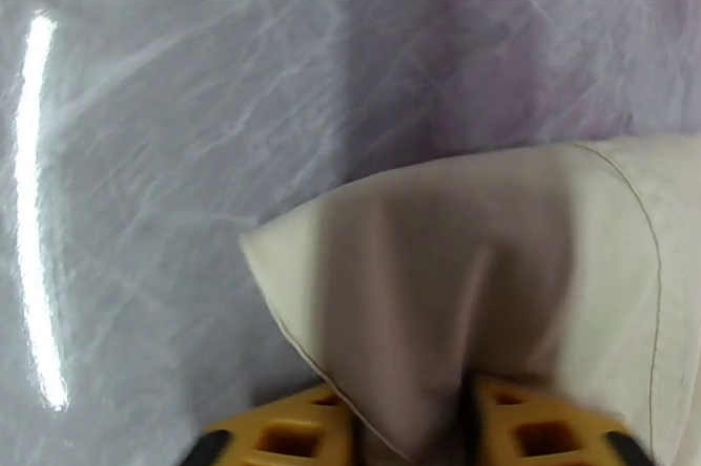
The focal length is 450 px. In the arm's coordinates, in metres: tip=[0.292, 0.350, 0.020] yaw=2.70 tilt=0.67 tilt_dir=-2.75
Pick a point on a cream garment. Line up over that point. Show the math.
Cream garment: pixel (630, 276)
Going straight down, the gripper lands at: (427, 391)
Error right in the picture ≈ 0.070 m
Error up in the picture ≈ 0.016 m
Picture right, in the arm's axes = (cos(yaw), sin(yaw)) = (cos(2.70), sin(2.70)) = (-0.904, 0.427)
Picture up, in the arm's axes = (-sin(yaw), cos(yaw)) = (-0.427, -0.904)
Move = error right * picture right + error up * picture up = 0.070 * (-0.904, 0.427) + 0.016 * (-0.427, -0.904) = (-0.070, 0.015) m
Goal = tip + move = (0.292, 0.350) + (-0.070, 0.015) = (0.222, 0.365) m
Length of the move = sqrt((-0.070)^2 + 0.015^2) = 0.072 m
Lined up to begin with (within 0.02 m)? 0.072 >= 0.02, so no
